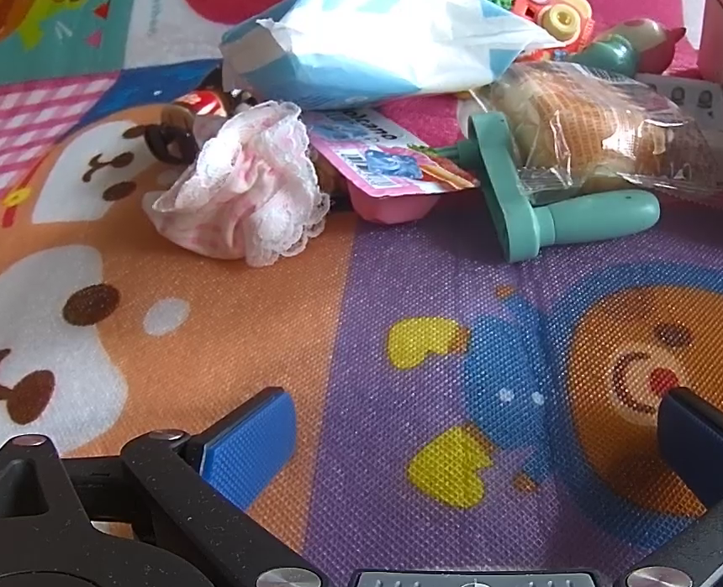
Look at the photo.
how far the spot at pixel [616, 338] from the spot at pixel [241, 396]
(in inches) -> 4.3in
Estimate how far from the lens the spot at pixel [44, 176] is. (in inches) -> 11.9in
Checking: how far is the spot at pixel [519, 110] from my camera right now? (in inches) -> 8.5in
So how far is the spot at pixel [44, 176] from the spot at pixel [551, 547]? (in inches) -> 11.7in
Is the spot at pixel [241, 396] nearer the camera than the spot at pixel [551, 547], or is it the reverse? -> The spot at pixel [551, 547]
